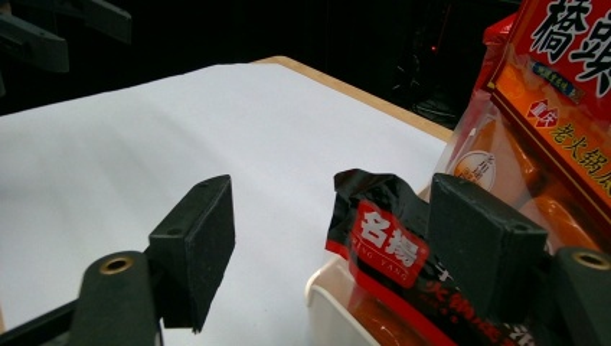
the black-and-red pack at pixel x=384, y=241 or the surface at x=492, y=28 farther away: the surface at x=492, y=28
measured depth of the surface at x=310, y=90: 22.6 inches
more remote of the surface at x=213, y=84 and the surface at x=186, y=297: the surface at x=213, y=84
